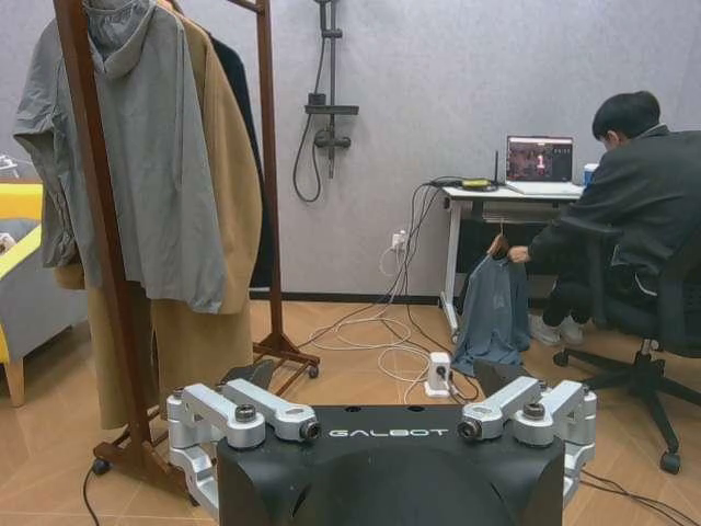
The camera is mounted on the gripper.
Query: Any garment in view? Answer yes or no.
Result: yes
